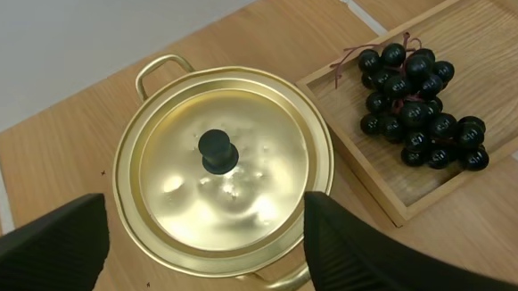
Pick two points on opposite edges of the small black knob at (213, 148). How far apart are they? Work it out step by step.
Actual size ≈ 3.4 cm
Endpoints: (204, 133), (228, 171)
Apparent size = √((228 - 204)² + (171 - 133)²) = 45 px
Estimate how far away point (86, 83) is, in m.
0.406
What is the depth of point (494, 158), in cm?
28.7
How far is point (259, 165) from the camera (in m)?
0.256
